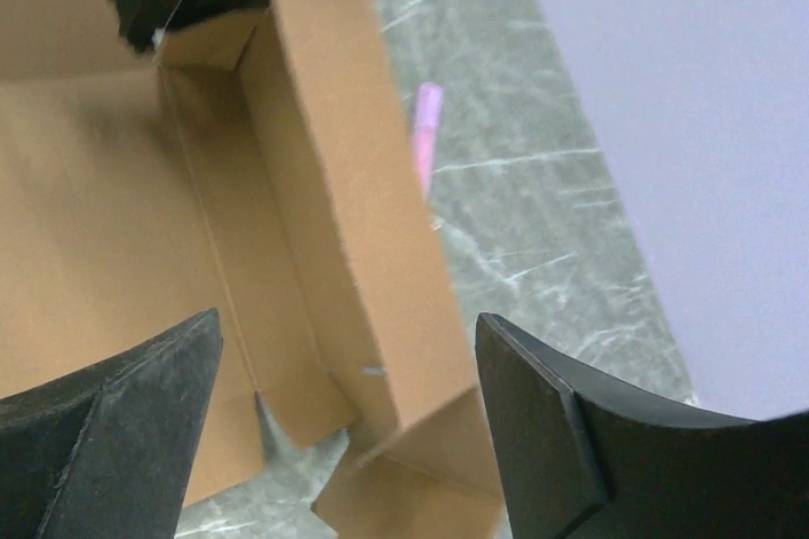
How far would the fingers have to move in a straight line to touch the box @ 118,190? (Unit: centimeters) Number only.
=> 27.2
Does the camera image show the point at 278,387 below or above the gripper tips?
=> below
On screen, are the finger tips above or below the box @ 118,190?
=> below
